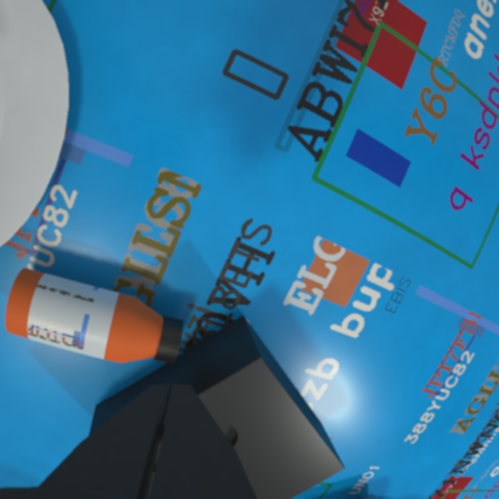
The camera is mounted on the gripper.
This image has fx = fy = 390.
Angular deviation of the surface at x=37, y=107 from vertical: 77 degrees
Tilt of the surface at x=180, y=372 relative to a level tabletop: 90 degrees
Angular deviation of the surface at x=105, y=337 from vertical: 82 degrees
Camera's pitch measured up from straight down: 19 degrees
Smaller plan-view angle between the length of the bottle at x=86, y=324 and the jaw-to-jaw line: 18 degrees
